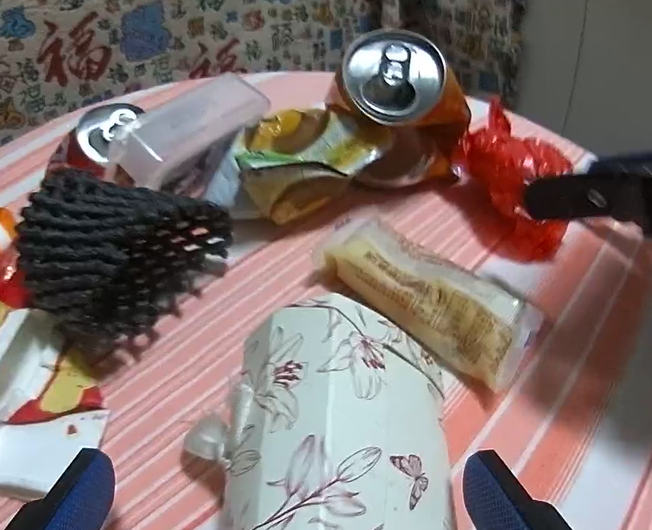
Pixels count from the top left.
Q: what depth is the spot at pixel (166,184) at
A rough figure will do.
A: 8 inches
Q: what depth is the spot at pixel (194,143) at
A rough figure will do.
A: 8 inches
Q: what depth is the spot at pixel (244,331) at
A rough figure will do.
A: 7 inches
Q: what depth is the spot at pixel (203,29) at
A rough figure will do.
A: 28 inches
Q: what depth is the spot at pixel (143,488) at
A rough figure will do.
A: 5 inches
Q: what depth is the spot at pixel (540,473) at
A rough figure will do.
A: 5 inches
